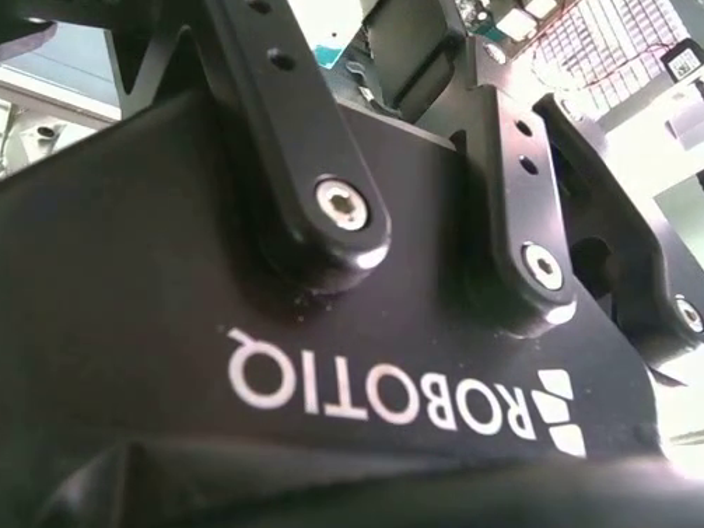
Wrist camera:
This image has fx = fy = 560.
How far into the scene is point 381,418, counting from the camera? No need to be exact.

Around 78 mm

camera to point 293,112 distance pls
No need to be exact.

Around 89 mm

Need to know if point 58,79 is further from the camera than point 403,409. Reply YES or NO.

YES

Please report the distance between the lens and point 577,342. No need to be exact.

Around 107 mm

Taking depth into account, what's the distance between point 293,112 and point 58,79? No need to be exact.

Around 441 mm

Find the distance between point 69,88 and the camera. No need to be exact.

Around 446 mm

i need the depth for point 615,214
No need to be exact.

Around 142 mm

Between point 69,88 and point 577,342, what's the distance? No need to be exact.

Around 468 mm

